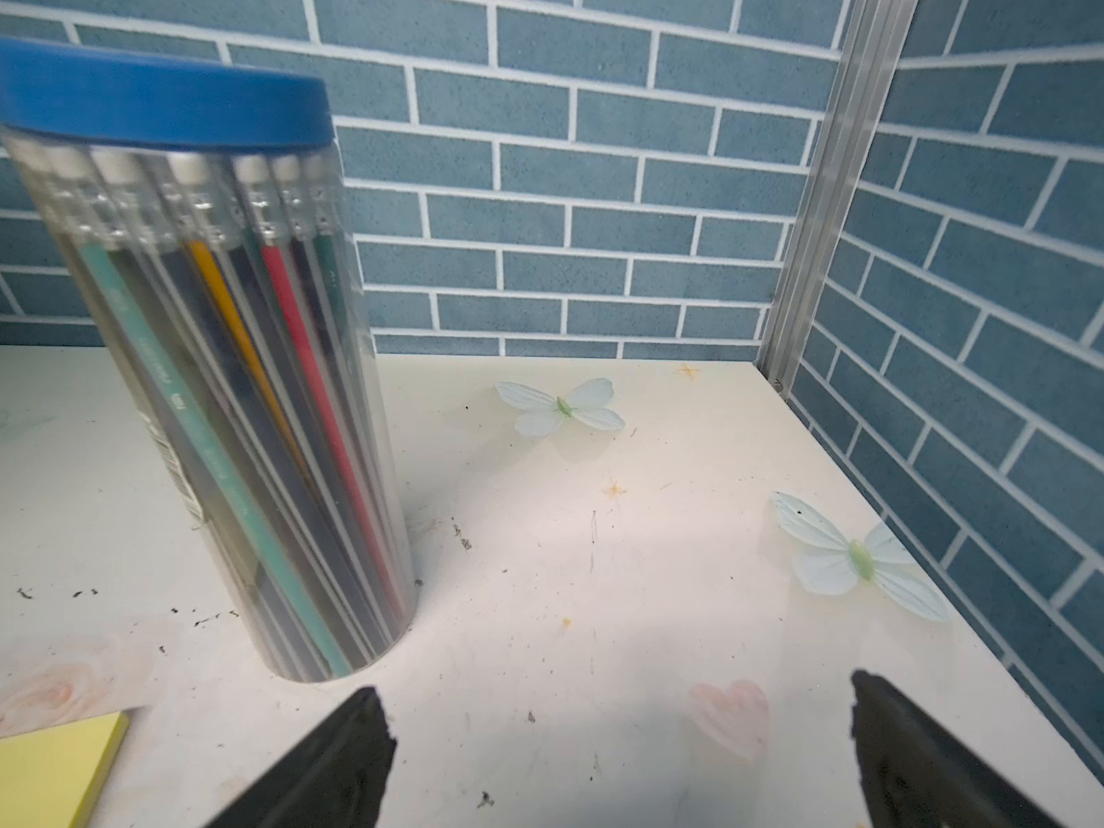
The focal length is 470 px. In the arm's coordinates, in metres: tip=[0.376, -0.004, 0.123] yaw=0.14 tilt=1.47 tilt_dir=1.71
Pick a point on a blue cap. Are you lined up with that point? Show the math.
Blue cap: pixel (58, 90)
Going straight down, the gripper lands: below the picture
Offset right in the picture ≈ -0.121 m
Offset up in the picture ≈ 0.063 m
Picture right, in the arm's axes = (cos(yaw), sin(yaw)) = (cos(0.14), sin(0.14)) = (0.990, 0.140)
Picture up, in the arm's axes = (-sin(yaw), cos(yaw)) = (-0.140, 0.990)
Move = offset right * picture right + offset up * picture up = -0.121 * (0.990, 0.140) + 0.063 * (-0.140, 0.990) = (-0.129, 0.045) m
New position = tip + move = (0.376, -0.004) + (-0.129, 0.045) = (0.247, 0.041) m
Distance to move = sqrt((-0.129)^2 + 0.045^2) = 0.137 m
Lined up (within 0.02 m)? 0.137 >= 0.02, so no
